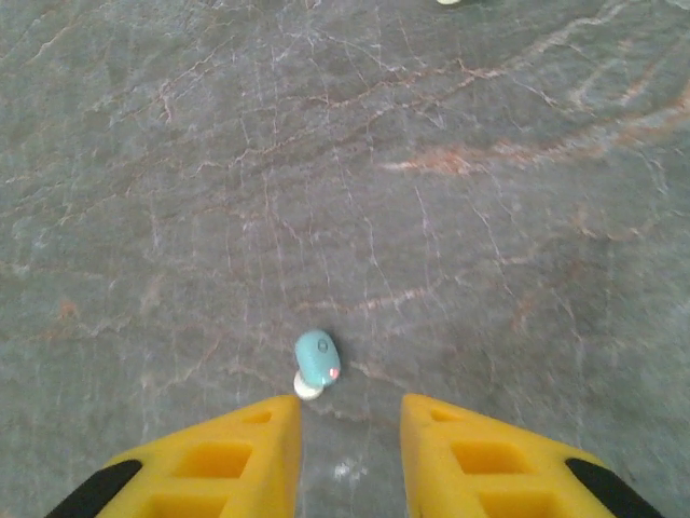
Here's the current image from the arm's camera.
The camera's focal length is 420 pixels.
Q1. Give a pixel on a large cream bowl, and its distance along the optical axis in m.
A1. I'd need a view that shows the large cream bowl, and this one doesn't.

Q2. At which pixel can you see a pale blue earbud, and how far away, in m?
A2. [315, 359], 0.160 metres

